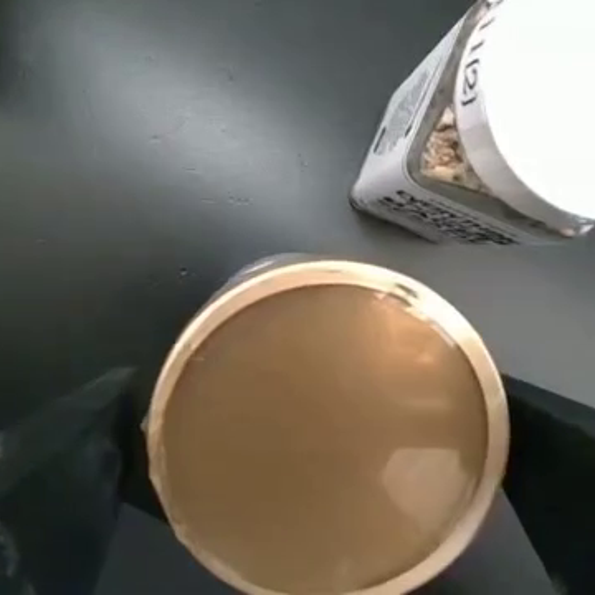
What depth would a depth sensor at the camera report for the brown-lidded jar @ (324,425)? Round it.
~4 in
